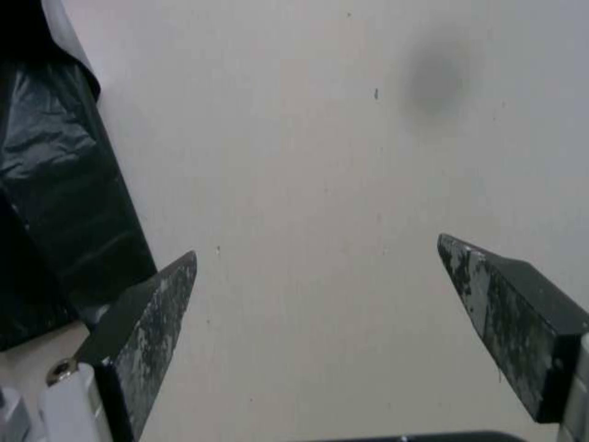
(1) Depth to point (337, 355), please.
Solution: Roughly 47.4 centimeters
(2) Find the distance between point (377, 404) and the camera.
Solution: Roughly 49.4 centimeters
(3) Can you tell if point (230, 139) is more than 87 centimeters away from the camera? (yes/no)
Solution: No
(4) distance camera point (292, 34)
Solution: Roughly 40.2 centimeters
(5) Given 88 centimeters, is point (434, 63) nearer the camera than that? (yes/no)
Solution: Yes
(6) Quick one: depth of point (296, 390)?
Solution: Roughly 47.3 centimeters
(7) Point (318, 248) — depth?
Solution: Roughly 44.7 centimeters
